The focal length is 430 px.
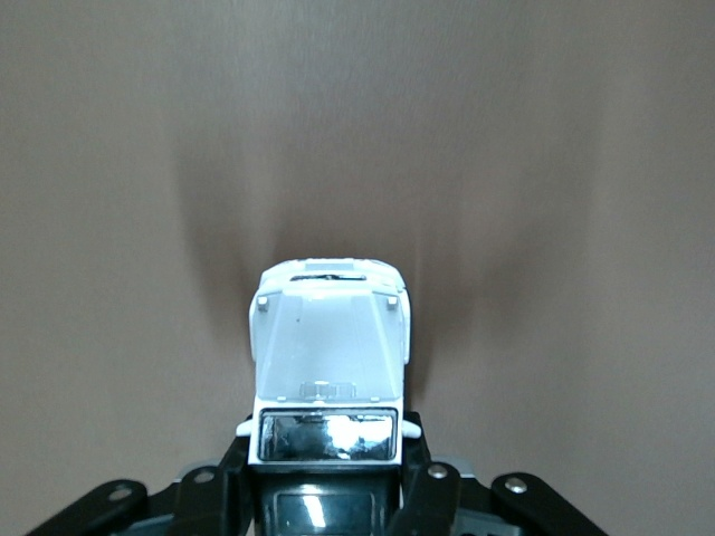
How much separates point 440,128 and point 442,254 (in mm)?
43

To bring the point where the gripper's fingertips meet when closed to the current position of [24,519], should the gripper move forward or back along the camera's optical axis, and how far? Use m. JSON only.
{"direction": "forward", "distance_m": 0.022}

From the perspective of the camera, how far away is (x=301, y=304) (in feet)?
0.42

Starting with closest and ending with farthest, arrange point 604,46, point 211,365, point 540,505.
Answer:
point 540,505
point 604,46
point 211,365

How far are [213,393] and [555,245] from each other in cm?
14.2

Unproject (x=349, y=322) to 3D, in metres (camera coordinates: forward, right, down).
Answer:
(0.129, -0.004, 0.015)

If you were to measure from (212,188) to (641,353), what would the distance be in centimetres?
17.3

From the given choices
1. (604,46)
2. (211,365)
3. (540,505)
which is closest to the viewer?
(540,505)

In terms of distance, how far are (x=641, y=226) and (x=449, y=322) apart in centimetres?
7.7

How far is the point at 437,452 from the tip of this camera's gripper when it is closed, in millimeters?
46

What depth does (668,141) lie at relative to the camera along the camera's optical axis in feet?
0.48

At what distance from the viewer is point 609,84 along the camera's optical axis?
0.14 metres

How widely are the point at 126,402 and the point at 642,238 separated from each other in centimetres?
20.7

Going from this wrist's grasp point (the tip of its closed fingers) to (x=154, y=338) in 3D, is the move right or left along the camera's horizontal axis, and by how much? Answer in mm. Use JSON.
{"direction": "left", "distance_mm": 69}

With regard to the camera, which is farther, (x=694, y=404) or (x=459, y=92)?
(x=694, y=404)

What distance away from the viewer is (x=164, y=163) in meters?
0.15

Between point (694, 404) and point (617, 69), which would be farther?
point (694, 404)

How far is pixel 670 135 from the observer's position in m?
0.15

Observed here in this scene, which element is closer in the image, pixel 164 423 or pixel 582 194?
pixel 582 194

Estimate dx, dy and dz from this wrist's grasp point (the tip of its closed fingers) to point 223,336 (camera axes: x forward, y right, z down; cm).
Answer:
(0.1, -4.2, -3.8)

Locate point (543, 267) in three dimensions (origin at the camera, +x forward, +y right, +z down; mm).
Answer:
(158, 67, -2)

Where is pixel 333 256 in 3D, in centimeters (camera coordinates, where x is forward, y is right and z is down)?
(15.7, -1.0, -0.6)

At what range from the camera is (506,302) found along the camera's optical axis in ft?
0.53

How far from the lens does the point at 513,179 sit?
0.15 metres

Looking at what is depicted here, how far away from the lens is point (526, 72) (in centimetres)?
14.1

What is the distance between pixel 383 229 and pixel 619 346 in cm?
10.3

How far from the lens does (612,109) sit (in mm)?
144
